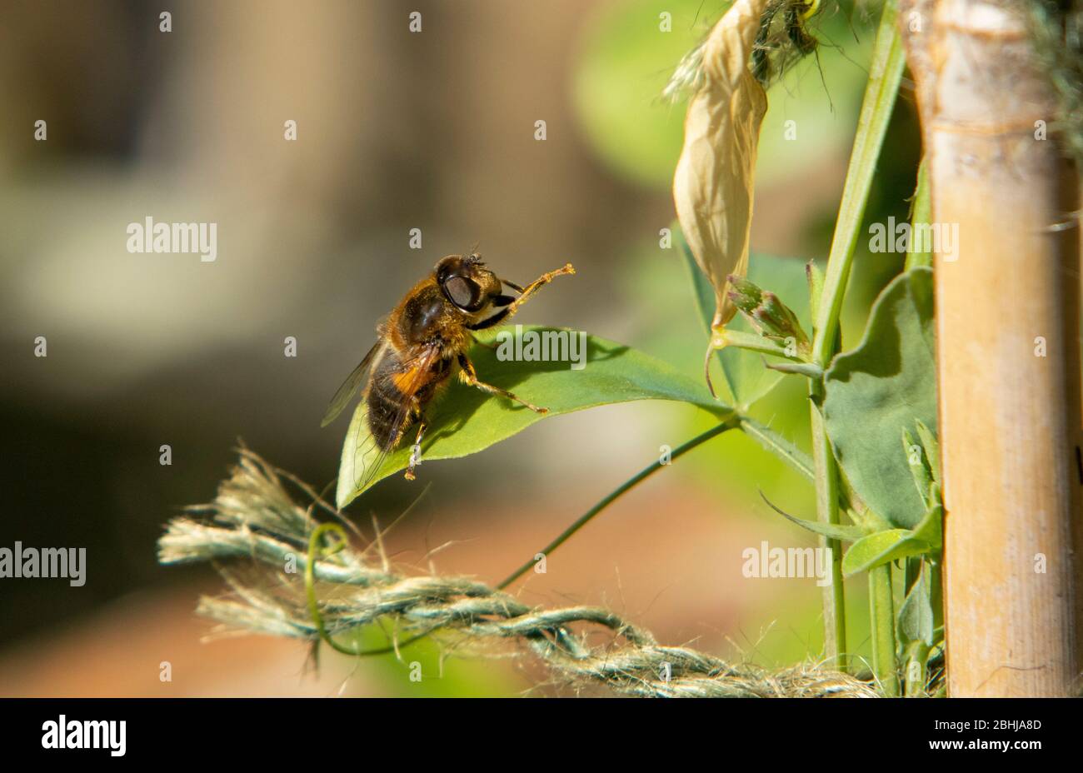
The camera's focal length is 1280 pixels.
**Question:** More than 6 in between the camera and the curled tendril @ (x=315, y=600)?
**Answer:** no

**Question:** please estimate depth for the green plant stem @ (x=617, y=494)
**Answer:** 9.7 cm

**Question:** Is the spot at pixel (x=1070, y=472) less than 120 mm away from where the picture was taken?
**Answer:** yes

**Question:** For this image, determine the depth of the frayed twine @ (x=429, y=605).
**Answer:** 9.6 cm

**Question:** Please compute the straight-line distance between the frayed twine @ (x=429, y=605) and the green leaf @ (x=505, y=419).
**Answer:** 1.5 cm

